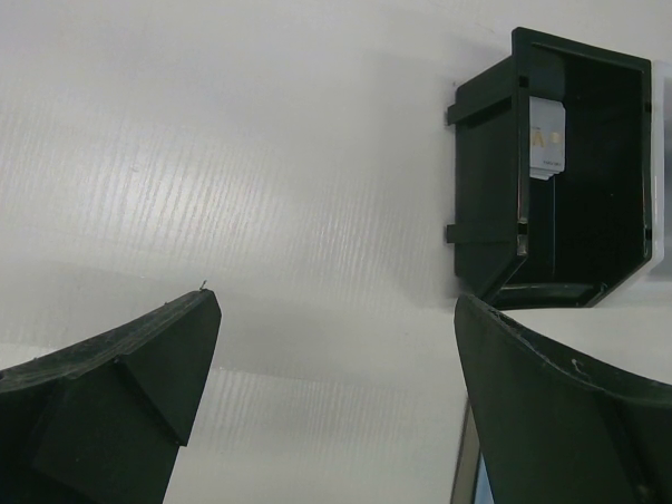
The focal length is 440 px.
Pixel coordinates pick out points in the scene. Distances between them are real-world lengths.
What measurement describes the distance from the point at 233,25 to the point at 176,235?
0.14 meters

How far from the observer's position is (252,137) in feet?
0.94

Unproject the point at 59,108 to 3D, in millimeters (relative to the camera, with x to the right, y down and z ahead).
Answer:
(-158, -82, 252)

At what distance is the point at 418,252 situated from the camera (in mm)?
323

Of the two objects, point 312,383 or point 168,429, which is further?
point 312,383

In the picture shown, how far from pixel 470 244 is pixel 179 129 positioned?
0.672ft

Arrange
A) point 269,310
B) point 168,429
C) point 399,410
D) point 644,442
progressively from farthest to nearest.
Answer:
1. point 399,410
2. point 269,310
3. point 168,429
4. point 644,442

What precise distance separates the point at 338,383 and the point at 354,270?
3.10 inches

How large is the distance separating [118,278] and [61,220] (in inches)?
1.76

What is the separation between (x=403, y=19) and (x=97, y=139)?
228 mm

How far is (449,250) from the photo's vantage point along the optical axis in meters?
0.33

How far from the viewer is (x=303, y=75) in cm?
29.7

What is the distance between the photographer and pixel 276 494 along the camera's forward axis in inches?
11.34

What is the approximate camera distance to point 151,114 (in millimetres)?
267

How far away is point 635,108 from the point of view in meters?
0.29

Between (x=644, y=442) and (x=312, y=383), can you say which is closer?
(x=644, y=442)

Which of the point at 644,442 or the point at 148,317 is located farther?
the point at 148,317

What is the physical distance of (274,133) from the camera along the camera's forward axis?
11.43 inches

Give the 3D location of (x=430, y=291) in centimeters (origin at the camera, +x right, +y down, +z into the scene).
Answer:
(7.1, 3.0, 32.6)

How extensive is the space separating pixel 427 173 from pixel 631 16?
0.903 feet

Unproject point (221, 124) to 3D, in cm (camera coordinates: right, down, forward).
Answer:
(-7.3, -8.1, 28.0)

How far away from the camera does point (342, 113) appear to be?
1.002 feet

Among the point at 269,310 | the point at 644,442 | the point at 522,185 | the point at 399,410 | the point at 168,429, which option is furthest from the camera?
the point at 399,410
